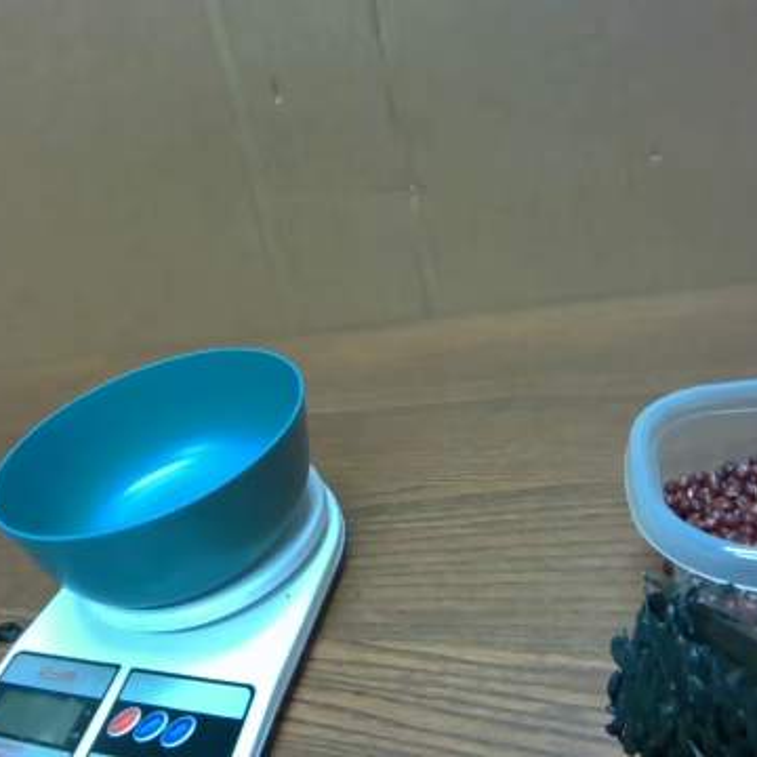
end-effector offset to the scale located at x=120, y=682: left: 9 cm, down: 19 cm, forward: 16 cm
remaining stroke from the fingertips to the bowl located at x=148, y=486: 28 cm
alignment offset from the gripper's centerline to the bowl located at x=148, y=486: left: 10 cm, down: 16 cm
